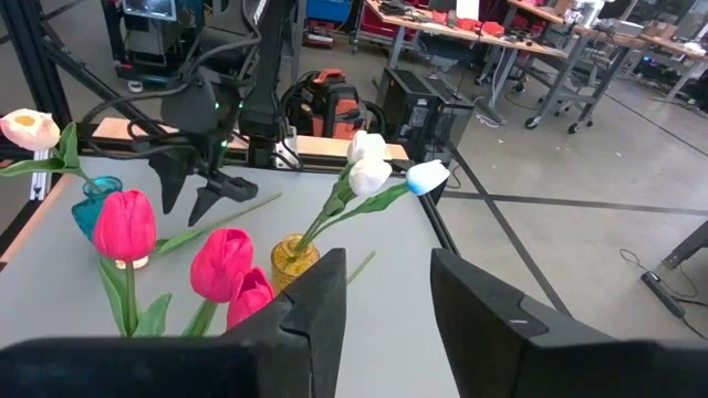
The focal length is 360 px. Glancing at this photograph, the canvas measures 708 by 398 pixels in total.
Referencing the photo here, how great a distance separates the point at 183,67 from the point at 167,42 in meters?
2.582

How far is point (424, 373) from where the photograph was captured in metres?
0.510

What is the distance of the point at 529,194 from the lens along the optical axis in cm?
263.7

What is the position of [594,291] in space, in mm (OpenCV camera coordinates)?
(1327, 501, 1969)

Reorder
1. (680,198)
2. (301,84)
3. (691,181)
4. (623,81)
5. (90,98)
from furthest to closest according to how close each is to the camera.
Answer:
(623,81)
(691,181)
(680,198)
(90,98)
(301,84)

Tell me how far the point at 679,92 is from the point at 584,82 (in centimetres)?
304.5

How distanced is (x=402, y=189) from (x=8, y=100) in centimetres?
282.7

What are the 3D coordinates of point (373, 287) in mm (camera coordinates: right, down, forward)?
(30, 147, 607)

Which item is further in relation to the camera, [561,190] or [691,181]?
[691,181]

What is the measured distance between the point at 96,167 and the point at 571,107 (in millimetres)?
4671

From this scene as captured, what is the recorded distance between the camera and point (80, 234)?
56.4cm

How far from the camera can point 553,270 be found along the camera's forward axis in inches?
80.20

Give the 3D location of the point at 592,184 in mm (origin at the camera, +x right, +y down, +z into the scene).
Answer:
(1983, -144, 2972)

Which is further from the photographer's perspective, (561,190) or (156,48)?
(561,190)

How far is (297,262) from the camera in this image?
0.515 meters

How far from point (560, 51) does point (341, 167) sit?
3.276 metres

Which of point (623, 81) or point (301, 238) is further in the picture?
point (623, 81)

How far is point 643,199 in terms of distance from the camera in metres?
2.944

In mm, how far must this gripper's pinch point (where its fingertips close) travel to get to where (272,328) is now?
55

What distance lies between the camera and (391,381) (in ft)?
1.604

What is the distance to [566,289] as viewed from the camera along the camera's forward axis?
1938 millimetres

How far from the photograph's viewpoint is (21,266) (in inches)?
19.79

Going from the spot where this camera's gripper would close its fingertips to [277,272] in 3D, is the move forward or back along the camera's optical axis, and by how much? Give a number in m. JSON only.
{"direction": "forward", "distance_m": 0.419}

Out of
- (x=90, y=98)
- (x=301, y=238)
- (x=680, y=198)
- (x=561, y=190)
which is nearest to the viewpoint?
(x=301, y=238)

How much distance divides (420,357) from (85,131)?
2.592 feet

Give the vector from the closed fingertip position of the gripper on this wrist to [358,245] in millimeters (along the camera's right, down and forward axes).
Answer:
(-4, 66, 568)

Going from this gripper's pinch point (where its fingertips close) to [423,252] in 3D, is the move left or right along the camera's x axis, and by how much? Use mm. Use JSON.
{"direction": "right", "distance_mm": 122}
